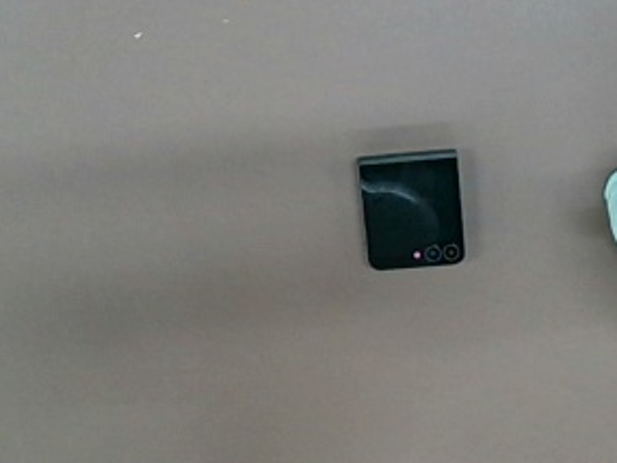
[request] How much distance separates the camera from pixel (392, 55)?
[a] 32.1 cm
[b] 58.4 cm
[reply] b
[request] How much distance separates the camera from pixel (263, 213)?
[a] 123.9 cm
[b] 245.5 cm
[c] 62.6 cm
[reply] c
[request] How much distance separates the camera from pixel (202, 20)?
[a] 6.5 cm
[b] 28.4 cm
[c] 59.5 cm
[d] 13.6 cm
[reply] c
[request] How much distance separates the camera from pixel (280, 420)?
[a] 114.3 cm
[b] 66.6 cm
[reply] b
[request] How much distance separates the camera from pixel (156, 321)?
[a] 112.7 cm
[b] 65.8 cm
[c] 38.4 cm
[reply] b
